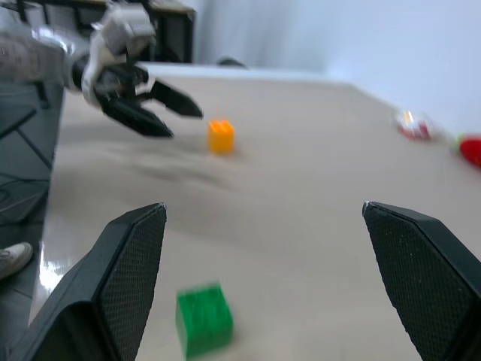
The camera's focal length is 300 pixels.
- Would a stick that only spans the distance from the camera to the yellow-orange cube seen at column 219, row 136 be long enough to touch the green cube seen at column 203, row 320 from the camera?
1. no
2. yes
- 2
- If this photo were turned upside down, which would then appear lower in it: the yellow-orange cube seen at column 219, row 136 or the green cube seen at column 203, row 320?
1. the green cube
2. the yellow-orange cube
- 2
